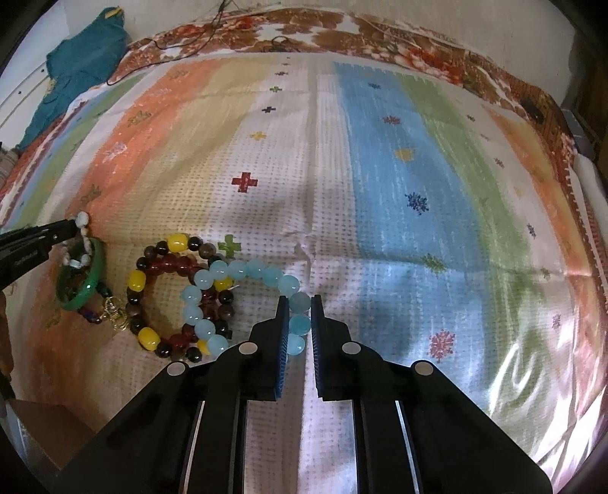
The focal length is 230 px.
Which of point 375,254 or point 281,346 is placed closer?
point 281,346

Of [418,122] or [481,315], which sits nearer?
[481,315]

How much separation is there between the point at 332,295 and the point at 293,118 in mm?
186

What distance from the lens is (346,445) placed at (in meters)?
0.099

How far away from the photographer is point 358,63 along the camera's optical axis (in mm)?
340

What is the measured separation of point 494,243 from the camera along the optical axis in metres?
0.167

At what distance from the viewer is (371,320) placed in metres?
0.133

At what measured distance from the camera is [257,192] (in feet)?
0.563

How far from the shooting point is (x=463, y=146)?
0.775 ft

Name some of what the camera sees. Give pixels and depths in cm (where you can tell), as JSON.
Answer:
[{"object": "light blue bracelet", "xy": [243, 269]}, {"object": "small gold charm", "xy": [114, 312], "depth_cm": 12.8}, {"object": "green bangle", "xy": [94, 281]}]

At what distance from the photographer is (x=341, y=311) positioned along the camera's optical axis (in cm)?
13.5

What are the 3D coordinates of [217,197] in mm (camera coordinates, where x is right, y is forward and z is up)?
(-66, 169, 40)

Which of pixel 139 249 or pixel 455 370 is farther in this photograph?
pixel 139 249

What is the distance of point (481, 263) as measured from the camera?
0.509 feet

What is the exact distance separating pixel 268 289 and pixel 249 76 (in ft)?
1.061

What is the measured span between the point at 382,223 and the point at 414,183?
0.063m

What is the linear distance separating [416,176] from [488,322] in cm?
14.4

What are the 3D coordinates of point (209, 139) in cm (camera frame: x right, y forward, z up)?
(-9.4, 20.3, 11.0)
